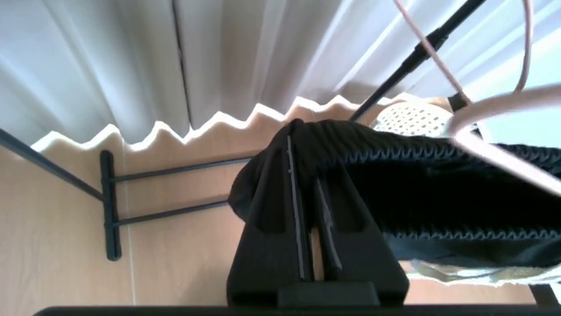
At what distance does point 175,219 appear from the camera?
105.1 centimetres

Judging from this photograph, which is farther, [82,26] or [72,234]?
[72,234]

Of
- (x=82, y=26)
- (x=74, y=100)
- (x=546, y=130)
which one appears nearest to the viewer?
(x=82, y=26)

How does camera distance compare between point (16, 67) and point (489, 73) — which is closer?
point (16, 67)

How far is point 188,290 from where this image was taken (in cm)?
100.5

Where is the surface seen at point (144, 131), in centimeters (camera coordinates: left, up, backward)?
(51.0, 10.6, -108.8)

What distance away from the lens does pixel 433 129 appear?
46.84 inches

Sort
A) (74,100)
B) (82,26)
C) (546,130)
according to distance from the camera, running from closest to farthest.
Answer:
(82,26) < (74,100) < (546,130)

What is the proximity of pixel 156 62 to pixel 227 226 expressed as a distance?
2.043 ft

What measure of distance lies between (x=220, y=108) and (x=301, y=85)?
1.031 feet

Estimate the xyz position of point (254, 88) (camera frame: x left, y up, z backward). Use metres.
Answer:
(0.080, 0.245, -0.988)

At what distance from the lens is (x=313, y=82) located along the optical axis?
102.3 cm

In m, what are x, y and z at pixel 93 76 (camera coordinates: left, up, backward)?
(0.501, 0.223, -0.770)

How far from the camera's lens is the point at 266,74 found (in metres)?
0.938

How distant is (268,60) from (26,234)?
3.221ft

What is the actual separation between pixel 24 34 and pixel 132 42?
0.207 meters

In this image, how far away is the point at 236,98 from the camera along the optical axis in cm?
102.3

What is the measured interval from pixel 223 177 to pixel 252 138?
210mm

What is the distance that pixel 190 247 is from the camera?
40.92 inches

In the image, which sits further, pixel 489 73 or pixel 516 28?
pixel 489 73

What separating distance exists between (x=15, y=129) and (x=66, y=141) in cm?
14.9

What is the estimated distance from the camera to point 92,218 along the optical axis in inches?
39.32

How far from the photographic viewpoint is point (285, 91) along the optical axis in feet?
3.430
